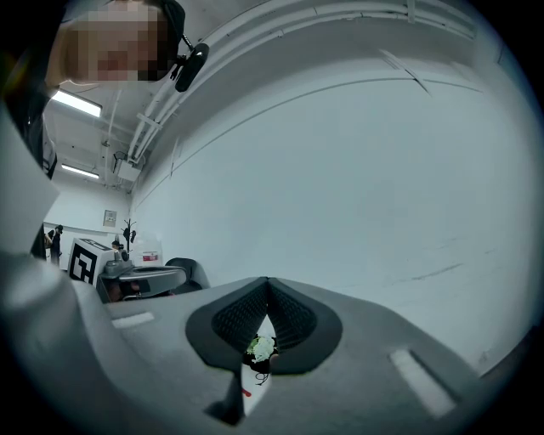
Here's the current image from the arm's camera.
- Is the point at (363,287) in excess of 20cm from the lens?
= yes
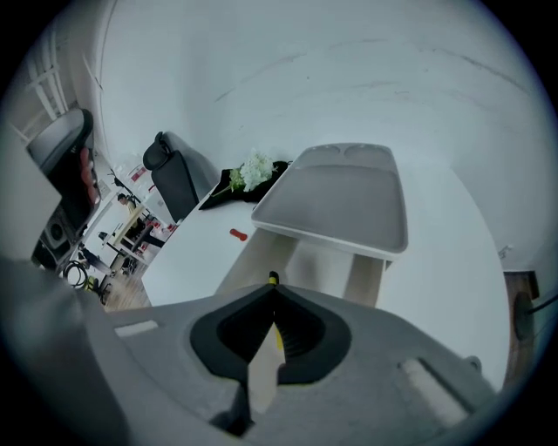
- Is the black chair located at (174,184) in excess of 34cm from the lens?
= yes
